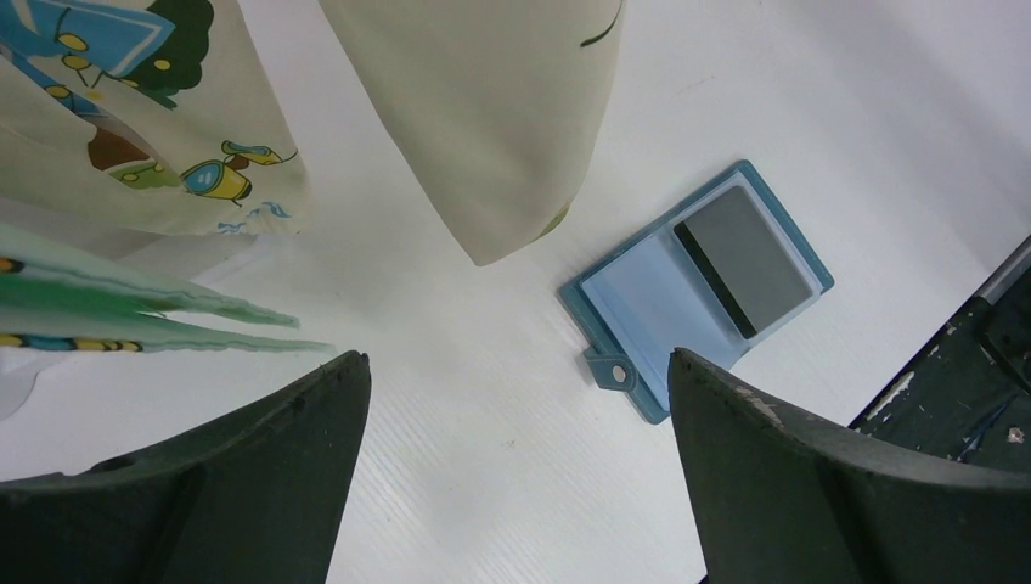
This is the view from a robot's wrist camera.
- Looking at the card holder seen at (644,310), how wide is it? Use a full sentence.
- The card holder seen at (644,310) has a width of 4.0 inches.
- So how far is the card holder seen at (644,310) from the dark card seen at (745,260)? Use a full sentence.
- Taking depth into account, the card holder seen at (644,310) and the dark card seen at (745,260) are 2.9 inches apart.
